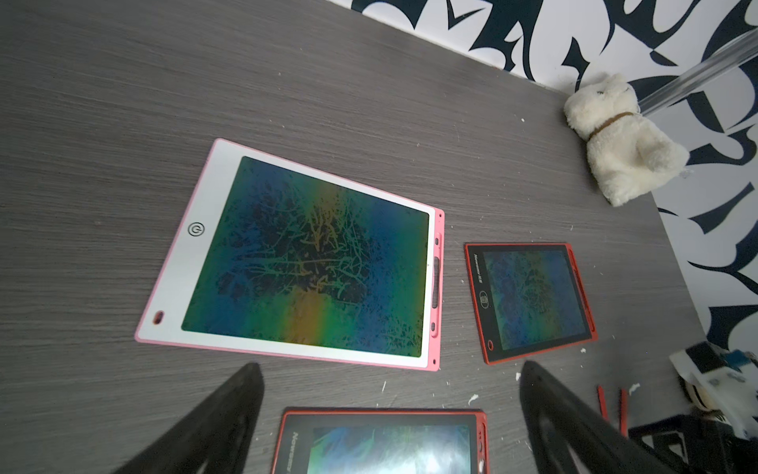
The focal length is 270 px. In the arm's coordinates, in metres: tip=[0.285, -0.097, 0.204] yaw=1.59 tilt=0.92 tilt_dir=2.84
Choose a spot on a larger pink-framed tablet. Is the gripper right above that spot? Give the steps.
Larger pink-framed tablet: pixel (301, 269)
Spot straight below the gripper: (310, 359)
Gap right in the image ≈ -0.016 m
Gap up in the image ≈ 0.081 m
Image right, in the arm's axes = (cos(yaw), sin(yaw)) = (cos(1.59), sin(1.59)) = (-0.019, 1.000)
Image up, in the arm's axes = (-sin(yaw), cos(yaw)) = (-1.000, -0.019)
Move = gap right · image right + gap up · image up = -0.016 · (-0.019, 1.000) + 0.081 · (-1.000, -0.019) = (-0.081, -0.018) m
New position = tip + move = (0.285, -0.097) + (-0.081, -0.018) = (0.204, -0.115) m
Length of the move = √((-0.081)² + (-0.018)²) = 0.083 m
Lined up (within 0.02 m)? 0.083 ≥ 0.02, so no
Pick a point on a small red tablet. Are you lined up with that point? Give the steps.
Small red tablet: pixel (527, 292)
Spot straight below the gripper: (310, 359)
Gap right in the image ≈ 0.300 m
Gap up in the image ≈ 0.077 m
Image right, in the arm's axes = (cos(yaw), sin(yaw)) = (cos(1.59), sin(1.59)) = (-0.019, 1.000)
Image up, in the arm's axes = (-sin(yaw), cos(yaw)) = (-1.000, -0.019)
Move = gap right · image right + gap up · image up = 0.300 · (-0.019, 1.000) + 0.077 · (-1.000, -0.019) = (-0.083, 0.299) m
New position = tip + move = (0.285, -0.097) + (-0.083, 0.299) = (0.202, 0.202) m
Length of the move = √((-0.083)² + 0.299²) = 0.310 m
Lined up (within 0.02 m)? 0.310 ≥ 0.02, so no
